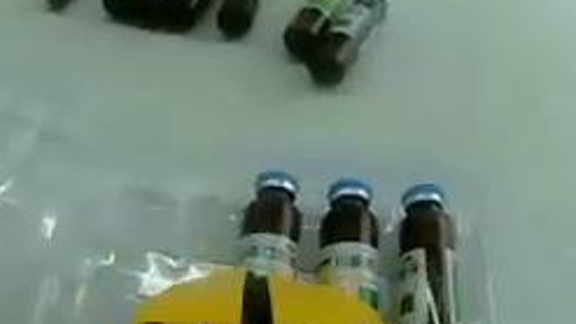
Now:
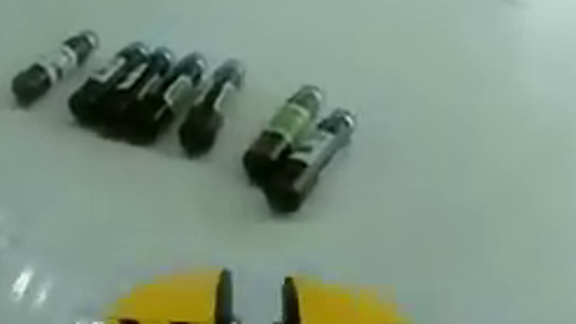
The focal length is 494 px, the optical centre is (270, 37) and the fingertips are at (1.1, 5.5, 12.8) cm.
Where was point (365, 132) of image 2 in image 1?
[396, 12]
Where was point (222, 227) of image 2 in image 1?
[267, 103]
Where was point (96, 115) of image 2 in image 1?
[131, 8]
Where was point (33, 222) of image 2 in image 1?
[75, 117]
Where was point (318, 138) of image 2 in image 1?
[355, 12]
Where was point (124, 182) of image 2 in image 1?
[164, 69]
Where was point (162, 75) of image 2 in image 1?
out of view
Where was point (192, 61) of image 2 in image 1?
out of view
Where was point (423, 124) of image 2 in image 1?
[452, 5]
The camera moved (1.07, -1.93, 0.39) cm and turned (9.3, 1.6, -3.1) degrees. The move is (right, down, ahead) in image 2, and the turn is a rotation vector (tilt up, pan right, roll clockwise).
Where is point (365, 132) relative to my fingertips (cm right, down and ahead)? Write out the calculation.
Same point in image 1: (396, 12)
Lens distortion: too large to triangulate
Depth by eye: about 26.8 cm
Right of the camera: about 5.2 cm
Down from the camera: about 5.3 cm
From the fingertips = (right, down, depth) - fingertips = (5.2, 5.3, 26.8) - (1.1, 5.5, 12.8) = (4.1, -0.2, 14.0) cm
Between the fingers? no
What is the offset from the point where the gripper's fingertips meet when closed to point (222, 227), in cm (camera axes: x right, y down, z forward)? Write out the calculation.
Same point in image 1: (267, 103)
Lens distortion: too large to triangulate
Depth by eye: about 20.1 cm
Right of the camera: about -2.1 cm
Down from the camera: about 8.2 cm
From the fingertips = (right, down, depth) - fingertips = (-2.1, 8.2, 20.1) - (1.1, 5.5, 12.8) = (-3.2, 2.7, 7.3) cm
Between the fingers? no
